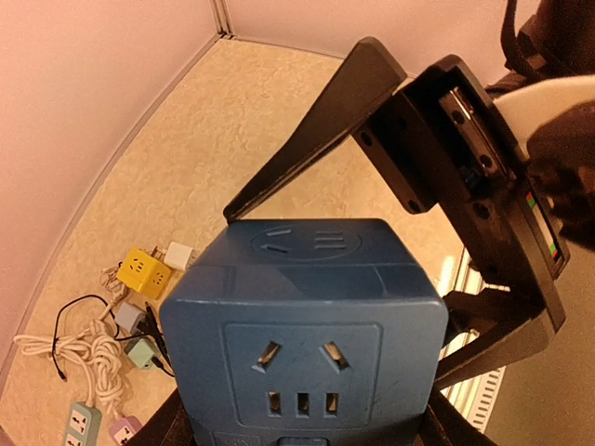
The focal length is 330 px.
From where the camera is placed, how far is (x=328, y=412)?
70 mm

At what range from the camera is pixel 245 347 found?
0.07 metres

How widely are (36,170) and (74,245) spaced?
17.1 centimetres

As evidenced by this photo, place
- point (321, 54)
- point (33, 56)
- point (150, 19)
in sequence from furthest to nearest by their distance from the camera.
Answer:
point (321, 54), point (150, 19), point (33, 56)

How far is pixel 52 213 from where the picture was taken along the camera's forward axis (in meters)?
0.54

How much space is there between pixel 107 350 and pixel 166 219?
25.4 cm

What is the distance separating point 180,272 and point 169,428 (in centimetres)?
48.6

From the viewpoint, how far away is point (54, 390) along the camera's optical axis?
436 mm

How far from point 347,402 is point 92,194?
71.4cm

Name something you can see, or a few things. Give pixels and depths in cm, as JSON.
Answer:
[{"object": "small yellow cube", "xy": [142, 271], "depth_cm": 46.3}, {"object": "blue plastic socket cube", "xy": [302, 325], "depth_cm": 6.3}]

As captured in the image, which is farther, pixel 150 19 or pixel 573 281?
pixel 150 19

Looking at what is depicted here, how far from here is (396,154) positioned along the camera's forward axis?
0.13 m

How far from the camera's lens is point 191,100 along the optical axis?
2.258 ft

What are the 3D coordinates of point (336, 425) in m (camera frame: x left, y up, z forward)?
(-0.009, -0.049, 0.069)

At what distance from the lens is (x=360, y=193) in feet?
1.84

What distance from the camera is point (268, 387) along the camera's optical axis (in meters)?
0.07

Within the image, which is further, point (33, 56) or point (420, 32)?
point (420, 32)

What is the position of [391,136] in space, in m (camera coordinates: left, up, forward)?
(-0.040, 0.037, 0.132)
